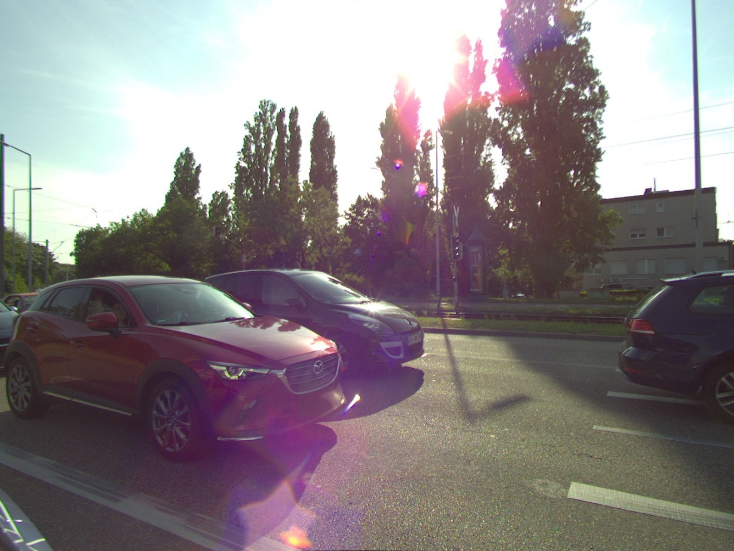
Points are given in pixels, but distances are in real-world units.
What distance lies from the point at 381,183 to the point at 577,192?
22.0 meters

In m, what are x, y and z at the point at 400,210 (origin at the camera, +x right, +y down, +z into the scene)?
(3.68, -6.94, 50.19)

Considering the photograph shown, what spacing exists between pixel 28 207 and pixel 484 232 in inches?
1251

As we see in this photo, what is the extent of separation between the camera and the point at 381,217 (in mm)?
51723

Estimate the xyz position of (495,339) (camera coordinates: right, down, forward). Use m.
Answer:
(2.82, 1.36, 10.13)

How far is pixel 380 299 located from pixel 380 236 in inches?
2134

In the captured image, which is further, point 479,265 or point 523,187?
point 523,187

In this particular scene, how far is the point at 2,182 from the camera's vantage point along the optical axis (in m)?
28.7

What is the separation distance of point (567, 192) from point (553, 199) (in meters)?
1.13

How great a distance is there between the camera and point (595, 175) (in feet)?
124

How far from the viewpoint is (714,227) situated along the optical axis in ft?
171

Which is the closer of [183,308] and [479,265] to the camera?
[183,308]

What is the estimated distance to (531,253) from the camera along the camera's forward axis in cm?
3757

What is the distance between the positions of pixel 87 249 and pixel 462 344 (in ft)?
232

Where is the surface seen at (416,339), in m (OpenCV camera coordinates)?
(0.74, 0.93, 6.90)

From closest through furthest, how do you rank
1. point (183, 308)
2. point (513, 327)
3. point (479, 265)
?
point (183, 308), point (513, 327), point (479, 265)

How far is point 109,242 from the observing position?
5947 cm

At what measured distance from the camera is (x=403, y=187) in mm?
50663

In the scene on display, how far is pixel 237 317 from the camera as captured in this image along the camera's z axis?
4402 mm

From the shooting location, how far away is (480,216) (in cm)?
4300

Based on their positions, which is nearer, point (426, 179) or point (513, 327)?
point (513, 327)

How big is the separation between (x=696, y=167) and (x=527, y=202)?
1094 inches

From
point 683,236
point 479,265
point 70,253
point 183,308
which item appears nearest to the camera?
point 183,308
